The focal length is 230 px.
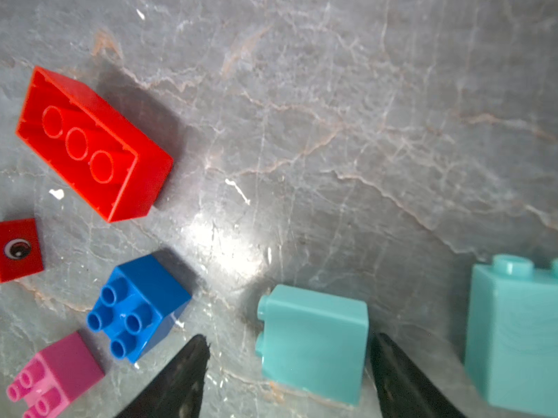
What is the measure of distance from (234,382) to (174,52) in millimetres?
151

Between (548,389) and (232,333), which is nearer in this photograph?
(548,389)

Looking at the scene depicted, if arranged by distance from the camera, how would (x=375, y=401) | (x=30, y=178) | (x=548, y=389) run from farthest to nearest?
(x=30, y=178) > (x=375, y=401) > (x=548, y=389)

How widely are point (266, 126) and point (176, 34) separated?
0.194ft

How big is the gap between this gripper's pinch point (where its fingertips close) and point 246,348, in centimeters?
3.2

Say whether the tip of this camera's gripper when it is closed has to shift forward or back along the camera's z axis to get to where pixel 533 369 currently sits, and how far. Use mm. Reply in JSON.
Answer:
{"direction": "back", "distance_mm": 28}

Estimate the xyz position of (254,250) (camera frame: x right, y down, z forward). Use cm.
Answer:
(-1.1, 1.8, 10.8)

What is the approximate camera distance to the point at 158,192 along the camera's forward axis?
11.4 cm

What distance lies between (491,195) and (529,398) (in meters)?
0.06

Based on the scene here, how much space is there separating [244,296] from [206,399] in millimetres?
60

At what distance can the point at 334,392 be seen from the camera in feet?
0.29

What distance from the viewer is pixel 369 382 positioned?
0.10 meters

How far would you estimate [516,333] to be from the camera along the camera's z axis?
68 mm

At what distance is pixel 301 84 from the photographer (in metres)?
0.09

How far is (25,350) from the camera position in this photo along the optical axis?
0.556 ft

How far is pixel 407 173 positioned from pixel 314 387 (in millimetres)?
84

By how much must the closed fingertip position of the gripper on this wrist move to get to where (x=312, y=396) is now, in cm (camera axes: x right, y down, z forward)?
(1.0, 3.0, 1.2)

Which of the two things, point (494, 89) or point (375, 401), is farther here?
point (375, 401)

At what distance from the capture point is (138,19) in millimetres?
114

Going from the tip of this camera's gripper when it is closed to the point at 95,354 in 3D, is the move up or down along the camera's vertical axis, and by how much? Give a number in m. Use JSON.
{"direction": "down", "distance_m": 0.033}

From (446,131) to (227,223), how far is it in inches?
3.74

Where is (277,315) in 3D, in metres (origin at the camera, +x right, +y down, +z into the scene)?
(0.000, 0.038, 0.091)

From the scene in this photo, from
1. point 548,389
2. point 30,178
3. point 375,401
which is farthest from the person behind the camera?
point 30,178

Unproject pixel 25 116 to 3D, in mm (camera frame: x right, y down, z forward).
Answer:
(-114, -39, 112)

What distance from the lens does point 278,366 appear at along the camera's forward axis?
0.305 ft

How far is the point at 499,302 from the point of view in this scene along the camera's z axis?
0.224 feet

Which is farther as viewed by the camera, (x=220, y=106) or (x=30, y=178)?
(x=30, y=178)
